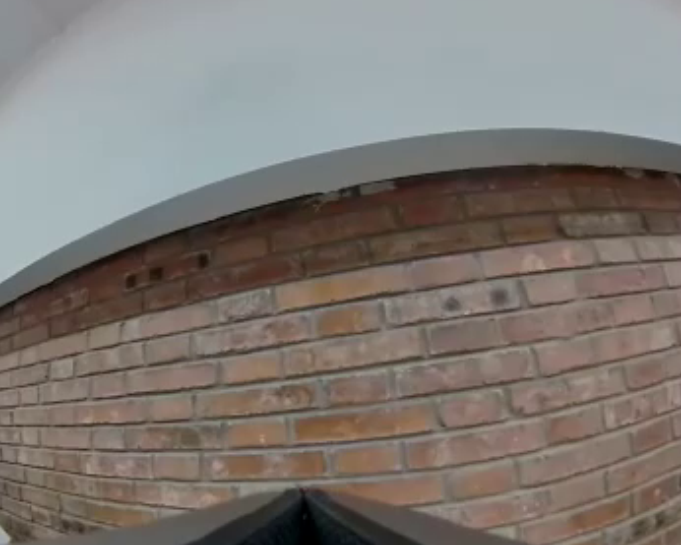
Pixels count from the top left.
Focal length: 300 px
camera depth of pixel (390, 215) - 570 mm
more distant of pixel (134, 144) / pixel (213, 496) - Pixel (134, 144)
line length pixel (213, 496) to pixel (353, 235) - 557 mm
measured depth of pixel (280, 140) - 475 mm
